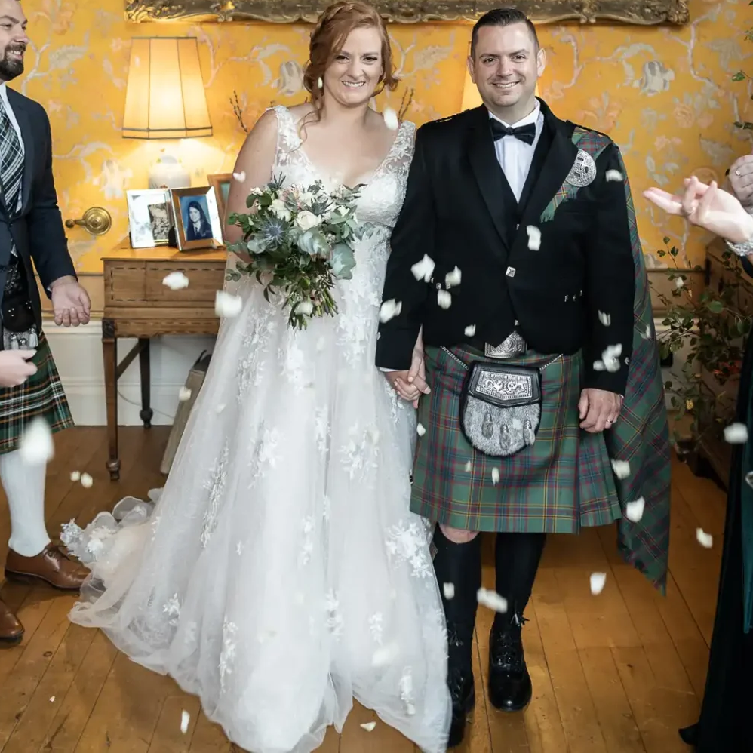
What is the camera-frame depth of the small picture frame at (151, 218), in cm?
398.4
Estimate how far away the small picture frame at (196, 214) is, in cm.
397.1
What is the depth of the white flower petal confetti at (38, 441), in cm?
307.6
